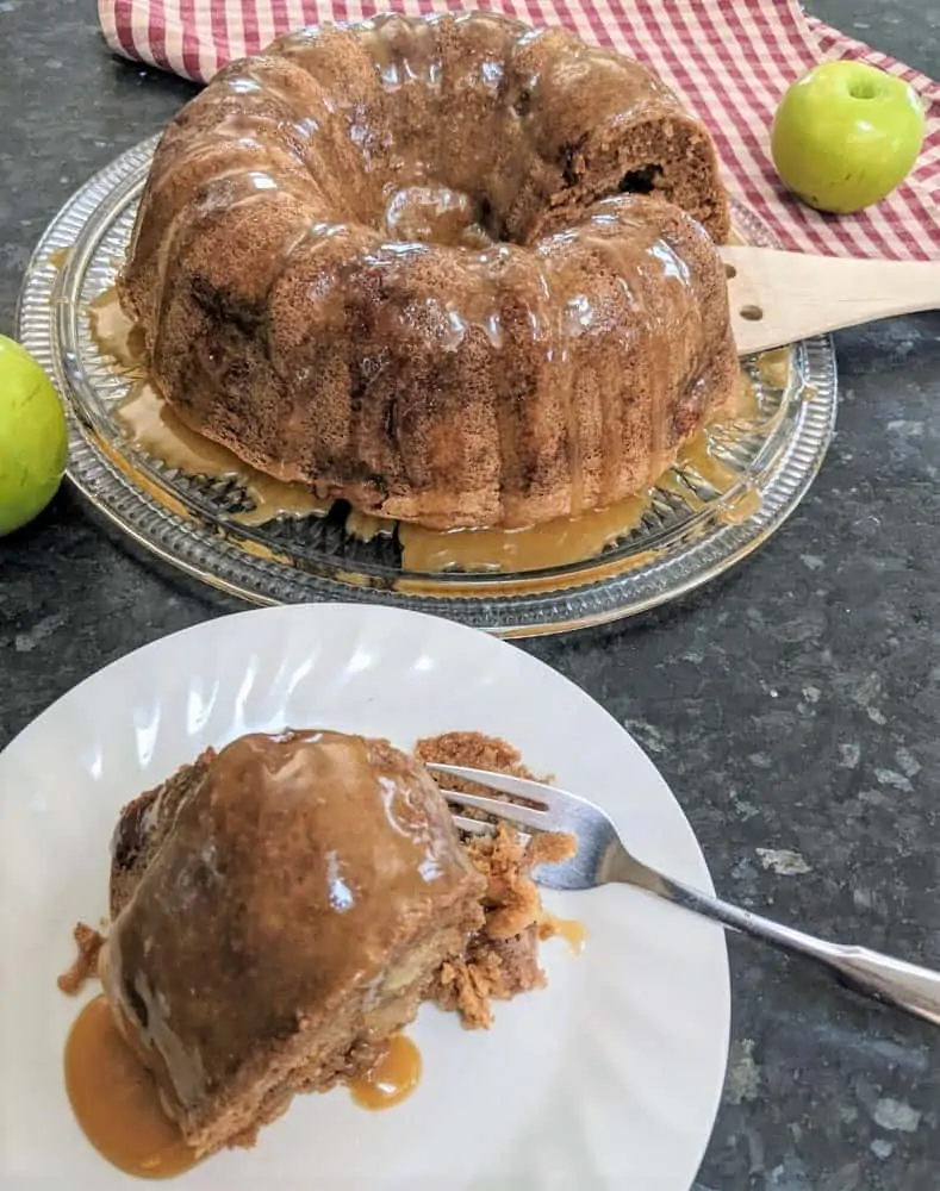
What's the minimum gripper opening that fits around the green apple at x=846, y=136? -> About 2.8 in.
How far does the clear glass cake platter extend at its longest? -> About 11.2 in.
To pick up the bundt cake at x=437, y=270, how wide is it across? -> About 8.5 in.
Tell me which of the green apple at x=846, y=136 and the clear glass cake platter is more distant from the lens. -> The green apple.
